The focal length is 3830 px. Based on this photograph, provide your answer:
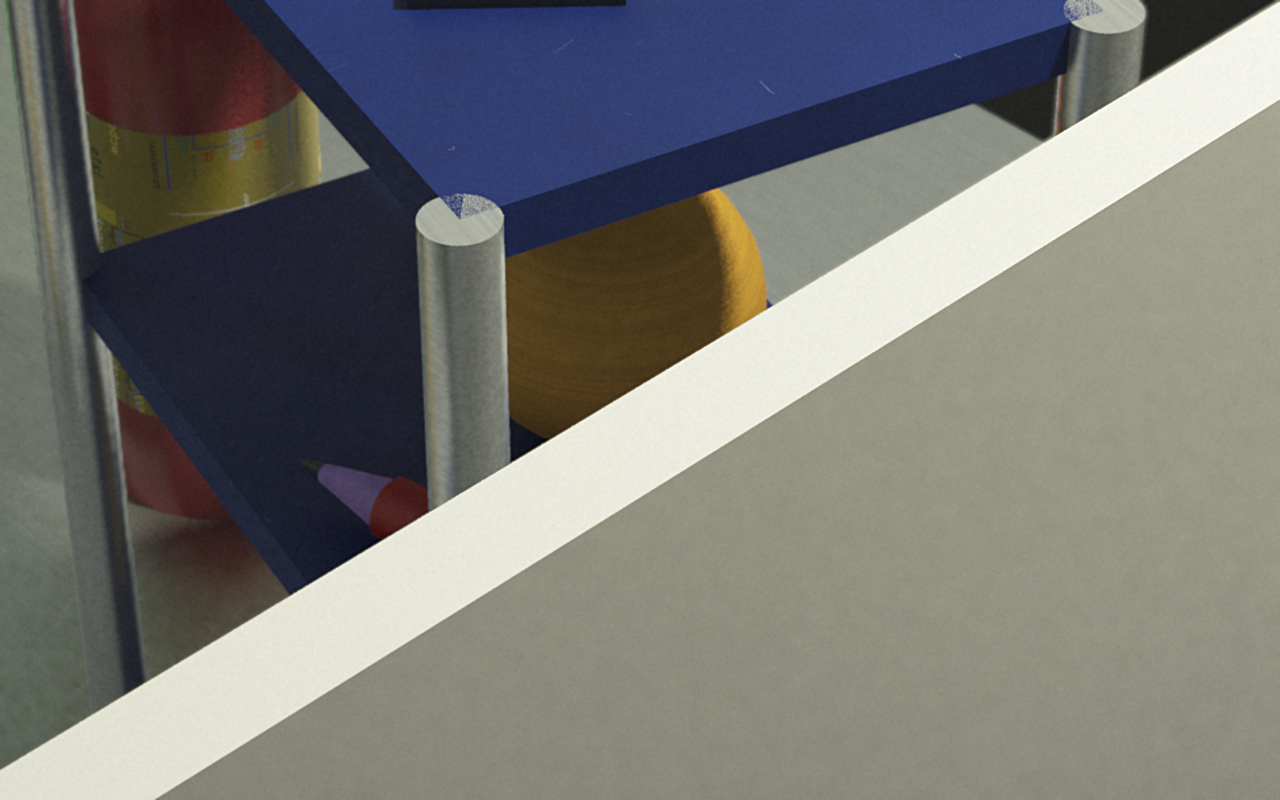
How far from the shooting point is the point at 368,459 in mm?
973

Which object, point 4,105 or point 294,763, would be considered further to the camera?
point 4,105

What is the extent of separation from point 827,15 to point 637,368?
13.5cm

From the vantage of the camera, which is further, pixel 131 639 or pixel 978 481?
pixel 131 639

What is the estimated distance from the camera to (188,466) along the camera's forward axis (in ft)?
4.00

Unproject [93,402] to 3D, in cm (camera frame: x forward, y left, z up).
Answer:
(105.8, 15.1, -0.1)

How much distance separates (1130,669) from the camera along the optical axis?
747 mm

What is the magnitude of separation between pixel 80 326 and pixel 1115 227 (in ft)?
1.46

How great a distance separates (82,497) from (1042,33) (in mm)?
369

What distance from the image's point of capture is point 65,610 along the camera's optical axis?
119.9 cm

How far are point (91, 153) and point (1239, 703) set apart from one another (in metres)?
0.49

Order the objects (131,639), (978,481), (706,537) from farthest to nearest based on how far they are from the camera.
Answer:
(131,639) > (978,481) > (706,537)

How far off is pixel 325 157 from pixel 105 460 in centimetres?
33.7

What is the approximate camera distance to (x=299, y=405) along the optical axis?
990 millimetres

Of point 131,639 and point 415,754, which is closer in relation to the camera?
point 415,754

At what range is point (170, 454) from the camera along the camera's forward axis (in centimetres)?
121.8

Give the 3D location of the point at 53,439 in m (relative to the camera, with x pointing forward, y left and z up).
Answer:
(1.265, 0.194, -0.013)

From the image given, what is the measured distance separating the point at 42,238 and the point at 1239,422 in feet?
1.32

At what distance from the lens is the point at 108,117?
1143mm

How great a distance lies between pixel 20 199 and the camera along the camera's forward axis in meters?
1.37

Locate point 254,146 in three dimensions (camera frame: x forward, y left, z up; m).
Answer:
(1.150, 0.116, 0.076)

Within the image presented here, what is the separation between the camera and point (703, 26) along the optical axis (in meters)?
0.82

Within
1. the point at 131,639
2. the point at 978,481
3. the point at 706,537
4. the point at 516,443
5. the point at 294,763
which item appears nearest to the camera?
the point at 294,763
